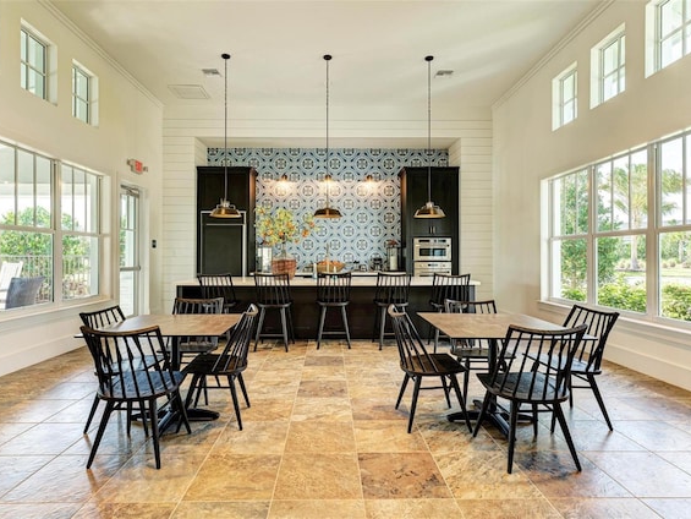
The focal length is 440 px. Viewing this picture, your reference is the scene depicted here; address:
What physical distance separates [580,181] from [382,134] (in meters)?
3.31

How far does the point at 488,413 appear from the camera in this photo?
3.16 meters

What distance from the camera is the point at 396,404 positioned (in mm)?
3353

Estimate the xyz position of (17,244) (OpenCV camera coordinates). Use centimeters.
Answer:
(-333, -16, 440)

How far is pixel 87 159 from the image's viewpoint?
530cm

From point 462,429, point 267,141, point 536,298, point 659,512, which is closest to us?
point 659,512

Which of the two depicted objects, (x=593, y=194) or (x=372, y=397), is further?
(x=593, y=194)

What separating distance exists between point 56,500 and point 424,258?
6.27 metres

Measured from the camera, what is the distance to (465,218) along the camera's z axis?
7.78 m

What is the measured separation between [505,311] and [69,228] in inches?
251

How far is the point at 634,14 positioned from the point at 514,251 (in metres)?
3.49

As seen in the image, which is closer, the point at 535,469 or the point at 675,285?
the point at 535,469

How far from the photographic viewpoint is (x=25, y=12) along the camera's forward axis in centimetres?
425

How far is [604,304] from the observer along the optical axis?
16.4 feet

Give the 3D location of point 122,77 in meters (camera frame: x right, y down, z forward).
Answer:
(-3.13, -2.55, 6.12)

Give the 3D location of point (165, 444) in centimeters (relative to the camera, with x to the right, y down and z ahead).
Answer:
(-114, 117, 276)

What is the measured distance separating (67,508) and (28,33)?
4641mm

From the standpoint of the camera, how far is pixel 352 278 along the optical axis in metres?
6.07

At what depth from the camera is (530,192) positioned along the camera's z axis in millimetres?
6377

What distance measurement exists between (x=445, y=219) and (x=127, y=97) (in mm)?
5359

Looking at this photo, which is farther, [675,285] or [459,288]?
[459,288]

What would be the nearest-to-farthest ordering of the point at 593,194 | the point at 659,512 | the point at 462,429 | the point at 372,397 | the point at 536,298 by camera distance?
1. the point at 659,512
2. the point at 462,429
3. the point at 372,397
4. the point at 593,194
5. the point at 536,298

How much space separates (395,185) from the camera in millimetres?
8395
